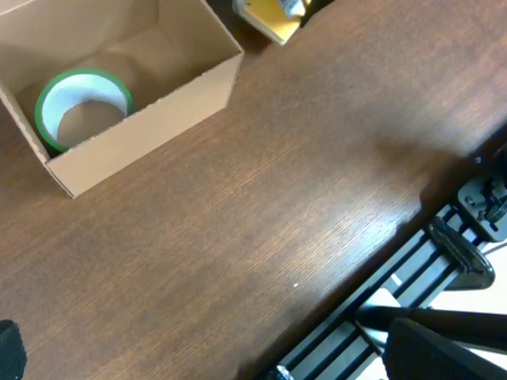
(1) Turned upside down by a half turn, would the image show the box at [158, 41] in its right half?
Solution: yes
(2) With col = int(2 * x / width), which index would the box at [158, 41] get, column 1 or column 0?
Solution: column 0
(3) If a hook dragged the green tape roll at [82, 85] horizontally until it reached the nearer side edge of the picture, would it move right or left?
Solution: left
